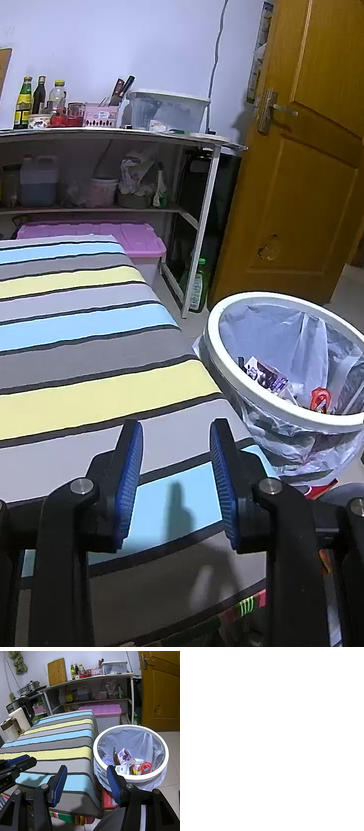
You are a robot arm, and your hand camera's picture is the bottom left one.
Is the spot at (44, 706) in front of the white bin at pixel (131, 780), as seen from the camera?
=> no
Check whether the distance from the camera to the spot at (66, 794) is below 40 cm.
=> yes
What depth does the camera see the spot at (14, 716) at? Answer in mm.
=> about 439 mm
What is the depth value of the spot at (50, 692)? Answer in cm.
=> about 109.8 cm
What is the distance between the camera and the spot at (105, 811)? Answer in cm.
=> about 36.3 cm
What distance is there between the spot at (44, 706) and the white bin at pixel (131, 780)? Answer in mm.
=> about 1242 mm
